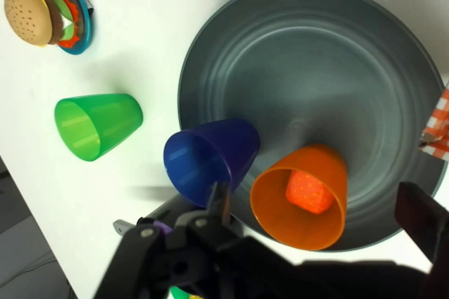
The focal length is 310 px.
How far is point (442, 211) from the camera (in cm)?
12.6
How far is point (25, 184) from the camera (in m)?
0.696
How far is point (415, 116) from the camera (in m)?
0.248
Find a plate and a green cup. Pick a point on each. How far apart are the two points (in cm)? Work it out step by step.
Plate: pixel (315, 68), depth ≈ 27.4 cm
Green cup: pixel (97, 118), depth ≈ 34.7 cm
Difference across the image ≈ 23.2 cm
Depth difference = 34.7 - 27.4 = 7.3 cm
Straight-line distance = √(difference across the image² + depth difference²) = √(23.2² + 7.3²) = 24.3 cm
